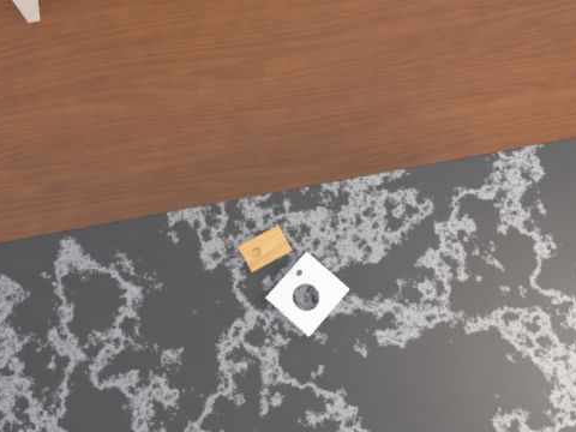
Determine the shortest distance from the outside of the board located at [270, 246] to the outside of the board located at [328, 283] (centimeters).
2

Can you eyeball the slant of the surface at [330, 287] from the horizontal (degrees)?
0

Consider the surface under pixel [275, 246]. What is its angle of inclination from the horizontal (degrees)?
0

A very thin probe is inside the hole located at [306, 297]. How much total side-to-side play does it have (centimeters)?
4

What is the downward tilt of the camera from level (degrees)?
76

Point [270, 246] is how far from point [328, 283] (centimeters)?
10

